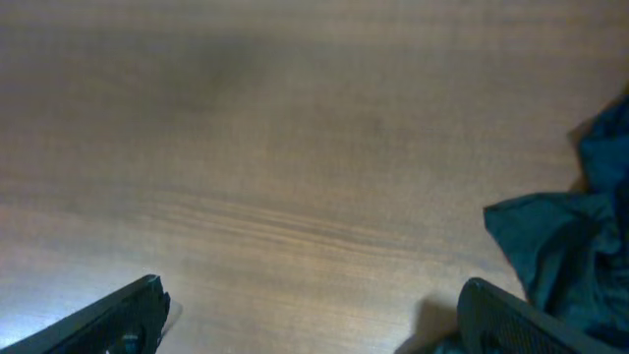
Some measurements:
Question: How far is the navy garment @ (560, 231) beyond where the jaws currently end, along the gripper axis in cm?
Answer: 22.0 cm

Question: If the gripper were to line up with the navy garment @ (560, 231), would it shift left or right?
Answer: Right

